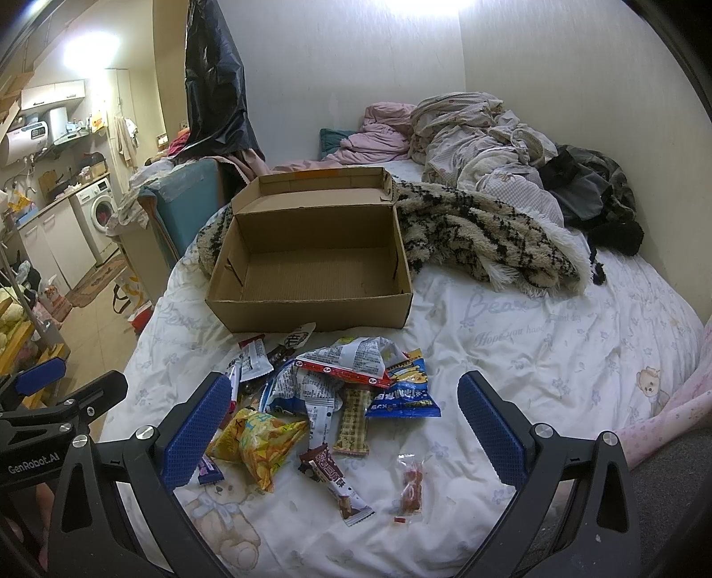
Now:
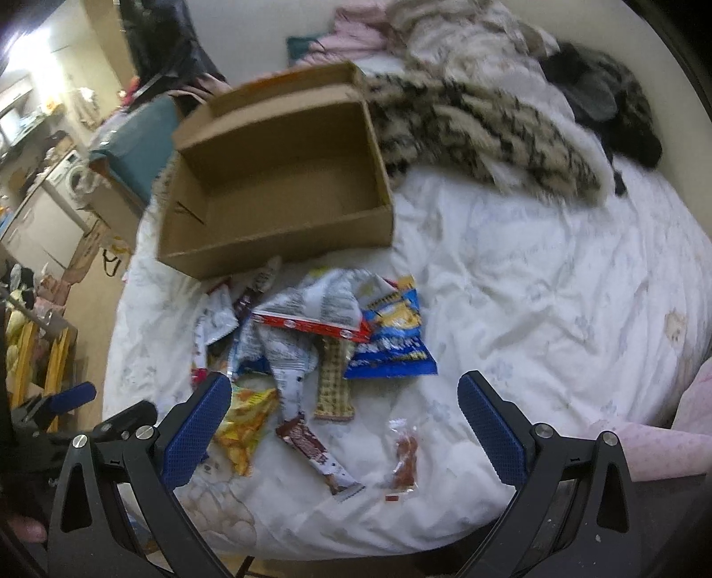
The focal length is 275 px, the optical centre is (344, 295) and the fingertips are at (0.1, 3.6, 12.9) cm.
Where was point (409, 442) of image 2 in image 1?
[415, 472]
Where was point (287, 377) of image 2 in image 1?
[318, 411]
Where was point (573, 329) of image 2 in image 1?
[551, 389]
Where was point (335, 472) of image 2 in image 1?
[351, 495]
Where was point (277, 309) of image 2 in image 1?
[316, 358]
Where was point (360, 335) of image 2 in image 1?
[383, 382]
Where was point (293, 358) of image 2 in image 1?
[324, 397]
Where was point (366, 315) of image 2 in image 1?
[386, 371]
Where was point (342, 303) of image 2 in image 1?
[371, 358]
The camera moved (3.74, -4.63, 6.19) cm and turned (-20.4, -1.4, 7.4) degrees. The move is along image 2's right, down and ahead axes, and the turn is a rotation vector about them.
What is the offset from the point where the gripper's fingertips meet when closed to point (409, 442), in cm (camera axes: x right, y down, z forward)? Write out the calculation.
Same point in image 1: (415, 472)
Lens distortion: too large to triangulate
Depth ≈ 20.1 cm
Right of the camera ≈ 5.4 cm
Down from the camera ≈ 12.3 cm
From the fingertips = (right, down, depth) − fingertips = (5.4, 12.3, 20.1) − (0.1, 3.6, 12.9) = (5.3, 8.7, 7.2) cm
Between the fingers? no
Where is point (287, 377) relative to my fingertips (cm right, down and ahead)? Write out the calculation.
Same point in image 1: (318, 411)
Lens distortion: too large to triangulate
Depth ≈ 21.8 cm
Right of the camera ≈ -4.8 cm
Down from the camera ≈ 6.8 cm
From the fingertips = (right, down, depth) − fingertips = (-4.8, 6.8, 21.8) − (0.1, 3.6, 12.9) = (-4.9, 3.2, 8.9) cm
Between the fingers? no
